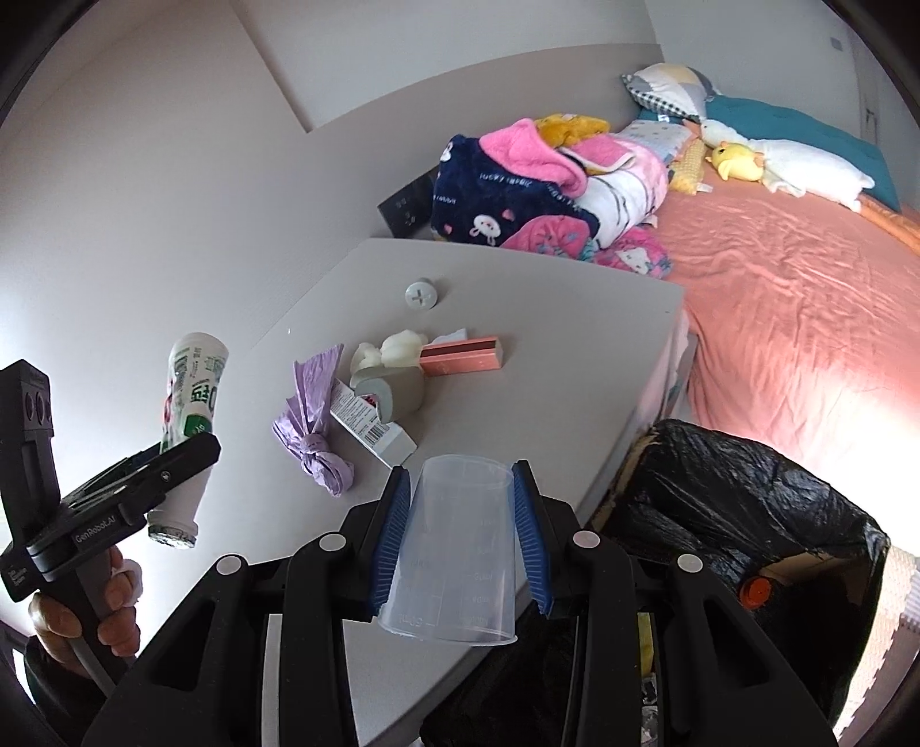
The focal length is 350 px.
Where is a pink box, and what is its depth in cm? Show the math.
Location: (463, 357)
Opposite edges: (419, 361), (502, 352)
Apparent span = √((502 - 419)² + (361 - 352)²) = 83 px
Actual span ≈ 6.8 cm
Distance from the camera = focal length × actual span / apparent span = 350 × 6.8 / 83 = 28.7 cm
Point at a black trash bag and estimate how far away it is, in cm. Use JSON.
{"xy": [718, 506], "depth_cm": 27.9}
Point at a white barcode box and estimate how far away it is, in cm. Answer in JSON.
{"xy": [374, 428], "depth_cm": 25.1}
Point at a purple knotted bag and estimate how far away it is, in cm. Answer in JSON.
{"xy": [313, 414], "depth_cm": 28.3}
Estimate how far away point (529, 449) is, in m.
0.229
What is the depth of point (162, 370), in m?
0.375
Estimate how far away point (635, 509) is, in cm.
36.9
